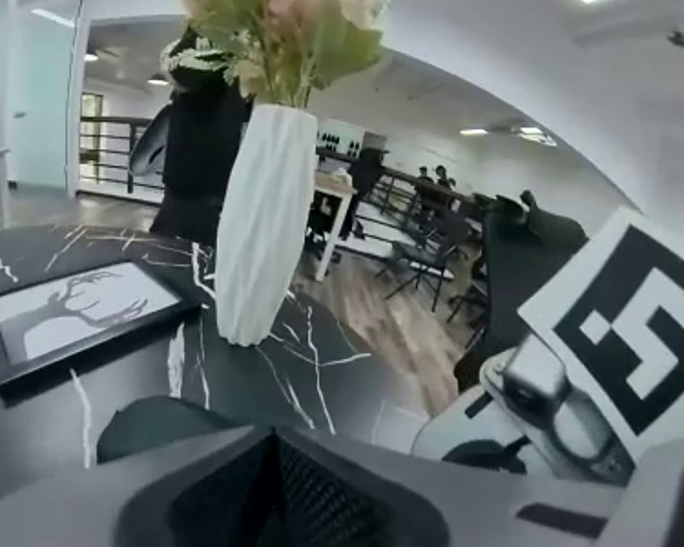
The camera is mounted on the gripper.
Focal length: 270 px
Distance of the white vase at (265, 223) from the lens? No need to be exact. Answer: ~0.20 m
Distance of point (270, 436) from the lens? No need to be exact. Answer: ~0.10 m
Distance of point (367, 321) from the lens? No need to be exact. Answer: ~1.97 m
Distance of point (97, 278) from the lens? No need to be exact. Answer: ~0.24 m
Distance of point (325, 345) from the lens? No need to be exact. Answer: ~0.30 m
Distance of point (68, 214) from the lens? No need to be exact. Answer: ~1.84 m
